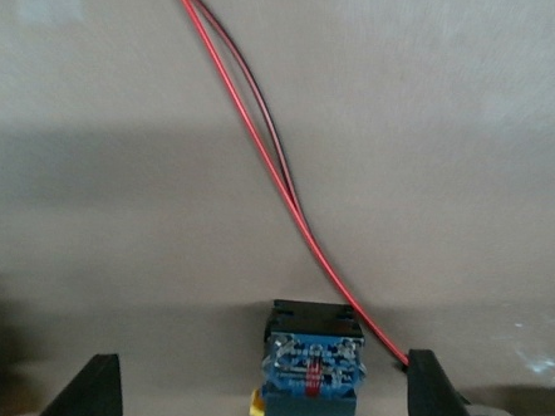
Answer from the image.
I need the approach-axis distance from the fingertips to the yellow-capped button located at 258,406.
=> 1.4 centimetres
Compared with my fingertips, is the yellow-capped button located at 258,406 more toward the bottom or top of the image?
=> bottom
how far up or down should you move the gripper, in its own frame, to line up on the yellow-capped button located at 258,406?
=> down by 2.4 centimetres
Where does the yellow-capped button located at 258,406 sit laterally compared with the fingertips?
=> left by 0.5 centimetres
